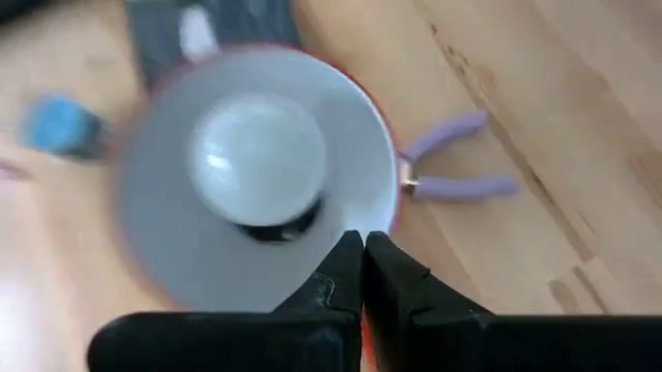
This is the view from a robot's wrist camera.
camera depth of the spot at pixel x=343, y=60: 0.285 meters
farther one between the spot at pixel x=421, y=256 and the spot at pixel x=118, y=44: the spot at pixel x=118, y=44
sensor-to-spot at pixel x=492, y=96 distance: 0.270 meters
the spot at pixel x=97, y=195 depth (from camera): 0.276 meters
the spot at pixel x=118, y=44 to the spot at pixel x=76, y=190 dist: 0.137 meters
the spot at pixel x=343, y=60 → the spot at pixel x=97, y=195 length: 0.236 meters
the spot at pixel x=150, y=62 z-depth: 0.289 meters
